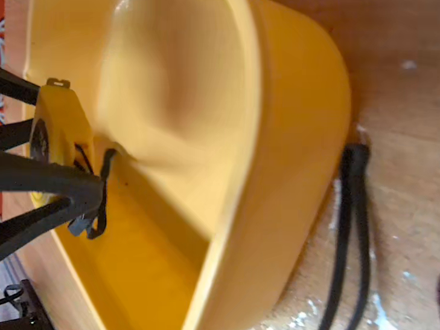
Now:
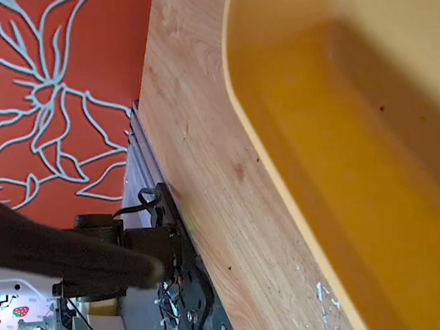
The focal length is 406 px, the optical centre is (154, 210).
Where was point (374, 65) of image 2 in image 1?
[120, 160]
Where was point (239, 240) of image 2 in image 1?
[78, 306]
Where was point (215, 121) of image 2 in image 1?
hidden
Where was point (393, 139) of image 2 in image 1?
[133, 202]
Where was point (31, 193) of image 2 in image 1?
out of view
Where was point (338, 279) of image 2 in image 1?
[82, 282]
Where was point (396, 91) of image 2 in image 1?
[131, 173]
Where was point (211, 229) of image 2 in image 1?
[61, 305]
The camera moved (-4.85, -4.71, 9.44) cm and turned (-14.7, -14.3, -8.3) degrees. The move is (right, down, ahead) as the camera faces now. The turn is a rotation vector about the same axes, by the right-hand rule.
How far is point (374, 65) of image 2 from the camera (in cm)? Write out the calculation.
Match in image 1: (120, 160)
Lens distortion: small, but non-square pixels can throw off triangulation
Depth by eye ≈ 20.3 cm
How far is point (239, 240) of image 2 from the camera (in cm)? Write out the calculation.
Match in image 1: (78, 306)
Lens distortion: small, but non-square pixels can throw off triangulation
Depth by eye ≈ 34.9 cm
